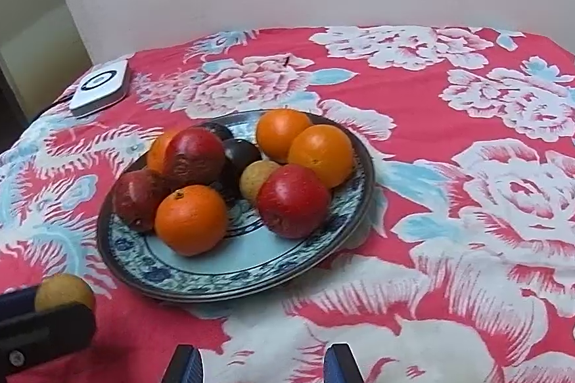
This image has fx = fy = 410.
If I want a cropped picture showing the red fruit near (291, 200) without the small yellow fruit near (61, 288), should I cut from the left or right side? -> Left
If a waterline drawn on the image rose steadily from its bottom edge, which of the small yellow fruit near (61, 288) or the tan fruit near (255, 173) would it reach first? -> The small yellow fruit
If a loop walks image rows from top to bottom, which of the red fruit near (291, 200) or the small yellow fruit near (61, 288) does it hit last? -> The small yellow fruit
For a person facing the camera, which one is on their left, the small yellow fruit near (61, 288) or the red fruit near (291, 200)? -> The red fruit
